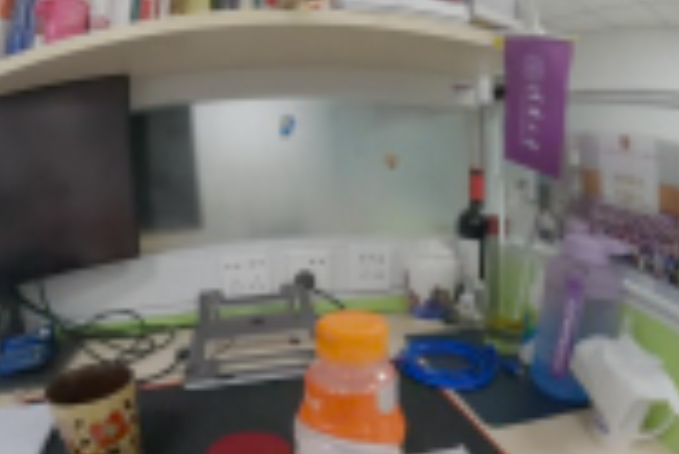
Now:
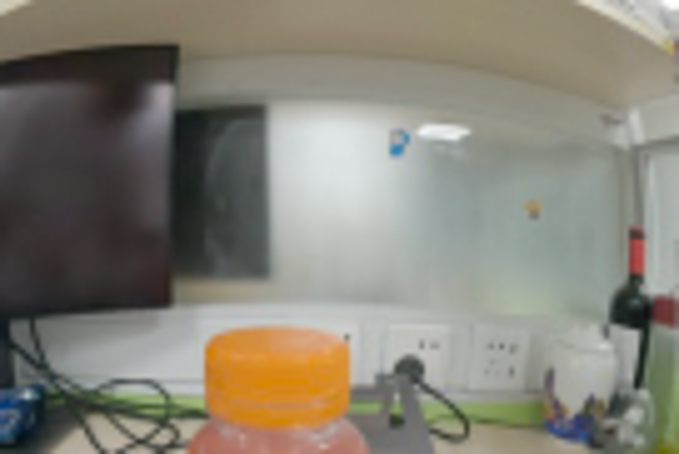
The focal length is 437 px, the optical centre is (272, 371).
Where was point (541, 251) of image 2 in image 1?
[399, 189]
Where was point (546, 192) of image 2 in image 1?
[403, 146]
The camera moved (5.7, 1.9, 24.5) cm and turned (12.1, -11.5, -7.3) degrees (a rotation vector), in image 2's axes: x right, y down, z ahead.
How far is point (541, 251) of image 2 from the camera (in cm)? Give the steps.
Match in image 1: (399, 189)
Lens distortion: too large to triangulate
Depth by eye ≈ 49.3 cm
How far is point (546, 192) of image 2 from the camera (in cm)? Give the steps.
Match in image 1: (403, 146)
Lens distortion: too large to triangulate
Depth by eye ≈ 47.1 cm
